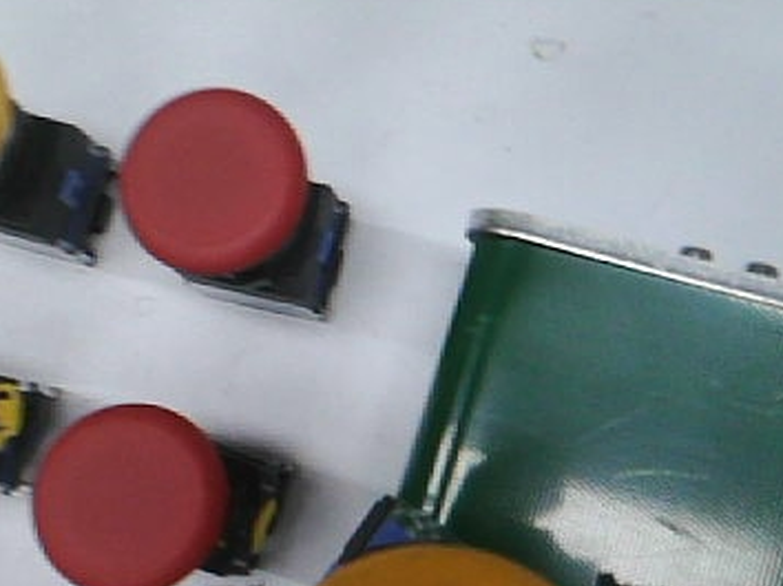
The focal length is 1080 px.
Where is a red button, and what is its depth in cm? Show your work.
Position in the image: (213, 184)
Edges: (123, 195), (305, 169)
Size in the image = √((305 − 123)² + (195 − 169)²) = 184 px
Real size ≈ 3.7 cm
Depth = focal length × real size / size in the image = 1080 × 3.7 / 184 = 21.7 cm
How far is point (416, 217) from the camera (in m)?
0.290
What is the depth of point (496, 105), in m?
0.292
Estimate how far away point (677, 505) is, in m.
0.210
